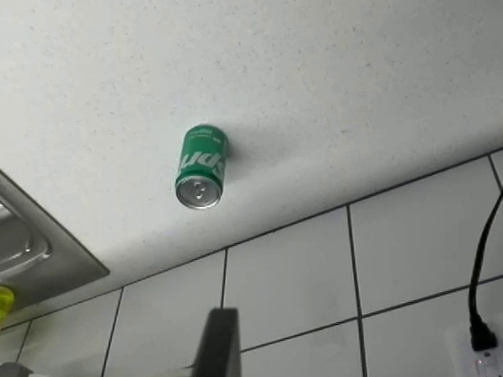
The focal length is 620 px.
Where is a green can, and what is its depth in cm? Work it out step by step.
Location: (202, 161)
Edge pixels: (180, 164), (224, 169)
Size in pixels = √((224 − 180)² + (169 − 164)²) = 44 px
Physical size ≈ 5.2 cm
Depth = focal length × physical size ÷ size in pixels = 620 × 5.2 ÷ 44 = 73.3 cm
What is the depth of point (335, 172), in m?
0.821
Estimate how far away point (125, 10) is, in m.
0.665
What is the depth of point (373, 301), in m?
0.732
